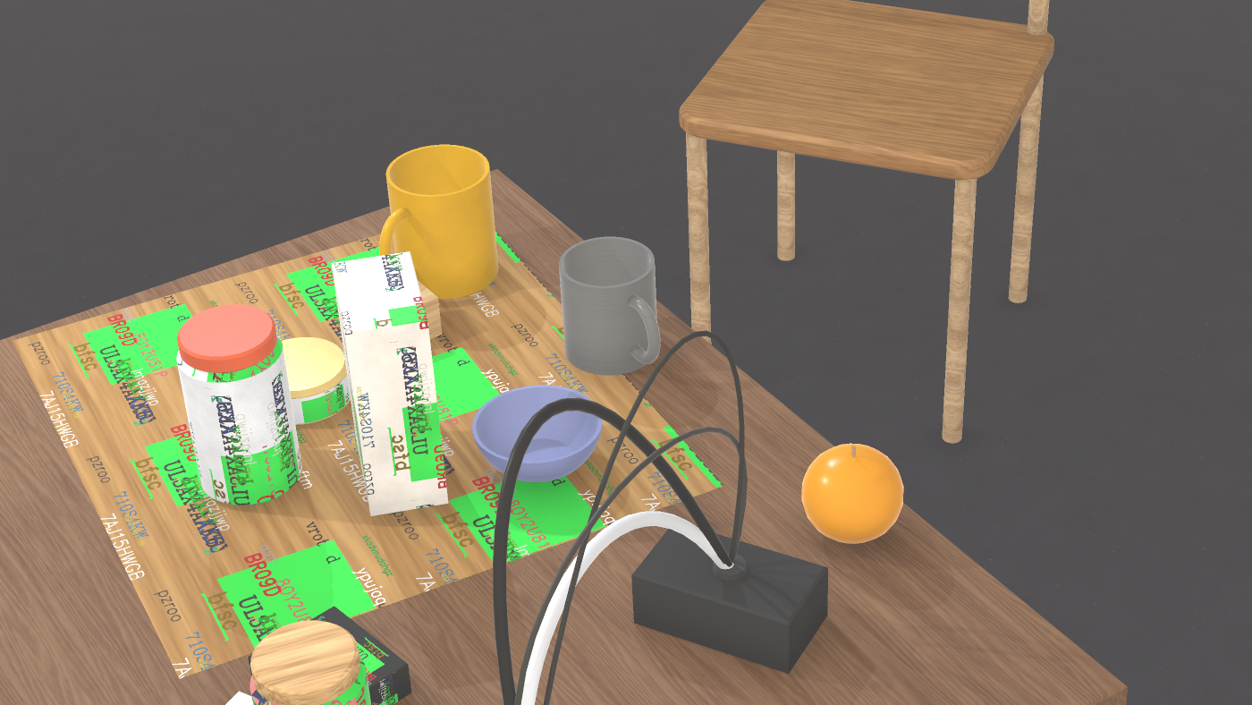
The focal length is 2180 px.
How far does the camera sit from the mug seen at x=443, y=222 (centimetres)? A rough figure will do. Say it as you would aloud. One hundred eighty-eight centimetres
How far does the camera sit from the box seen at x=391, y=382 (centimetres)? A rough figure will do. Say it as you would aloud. One hundred sixty-one centimetres
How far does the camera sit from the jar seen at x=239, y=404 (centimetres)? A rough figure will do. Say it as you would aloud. One hundred sixty-three centimetres
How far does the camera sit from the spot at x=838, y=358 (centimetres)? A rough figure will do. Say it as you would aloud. Three hundred twenty-eight centimetres
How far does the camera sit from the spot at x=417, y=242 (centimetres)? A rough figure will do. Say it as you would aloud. One hundred eighty-nine centimetres
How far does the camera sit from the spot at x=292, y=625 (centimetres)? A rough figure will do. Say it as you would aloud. One hundred thirty-five centimetres
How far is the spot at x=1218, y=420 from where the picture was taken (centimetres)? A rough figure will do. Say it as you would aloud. Three hundred eleven centimetres
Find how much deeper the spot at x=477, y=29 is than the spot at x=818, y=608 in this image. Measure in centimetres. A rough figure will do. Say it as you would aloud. Two hundred seventy centimetres
